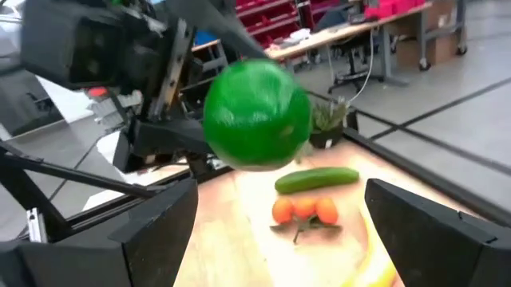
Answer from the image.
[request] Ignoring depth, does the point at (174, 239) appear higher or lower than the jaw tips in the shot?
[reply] Lower
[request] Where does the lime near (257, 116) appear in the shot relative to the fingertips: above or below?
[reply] Above
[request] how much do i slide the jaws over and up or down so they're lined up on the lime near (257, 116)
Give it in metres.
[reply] 0.010 left, then 0.025 up
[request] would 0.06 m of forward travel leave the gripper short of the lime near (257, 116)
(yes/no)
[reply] No
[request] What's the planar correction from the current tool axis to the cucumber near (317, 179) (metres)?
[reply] 0.106 right, then 0.183 down
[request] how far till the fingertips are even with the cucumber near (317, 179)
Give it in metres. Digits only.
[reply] 0.348
